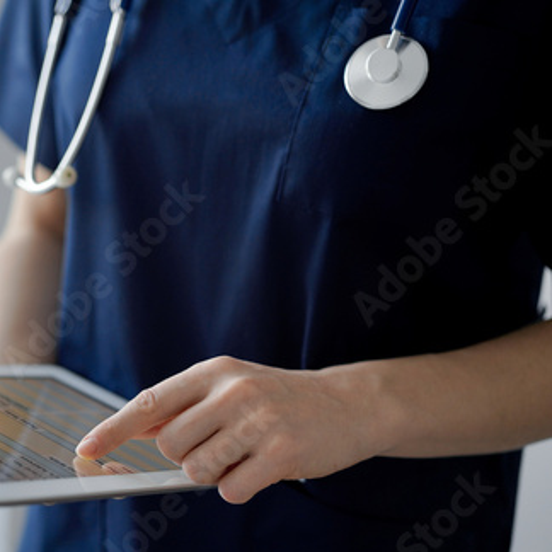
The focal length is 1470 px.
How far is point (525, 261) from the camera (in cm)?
84.4
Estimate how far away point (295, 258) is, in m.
0.826
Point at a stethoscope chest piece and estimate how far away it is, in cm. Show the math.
Pixel: (385, 72)
Endpoints: (348, 92), (423, 51)
Size in the image = sqrt((423 - 348)^2 + (92 - 51)^2) = 85 px
Physical size: about 4.5 cm
Distance from the camera = focal length * physical size / size in the image = 1470 * 4.5 / 85 = 77.8 cm
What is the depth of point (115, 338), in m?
0.911
